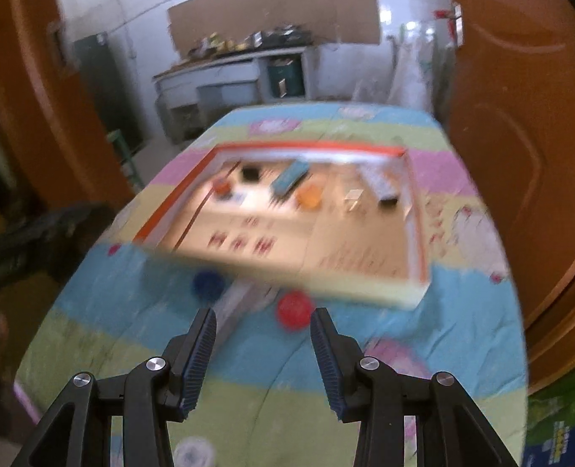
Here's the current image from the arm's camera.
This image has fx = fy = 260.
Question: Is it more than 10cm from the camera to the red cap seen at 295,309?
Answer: Yes

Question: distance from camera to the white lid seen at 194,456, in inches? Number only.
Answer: 5

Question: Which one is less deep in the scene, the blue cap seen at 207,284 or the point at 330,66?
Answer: blue cap seen at 207,284

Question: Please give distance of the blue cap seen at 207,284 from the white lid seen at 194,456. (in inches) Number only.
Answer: 6

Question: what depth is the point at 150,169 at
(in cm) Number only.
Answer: 202

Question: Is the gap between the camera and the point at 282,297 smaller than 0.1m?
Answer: No

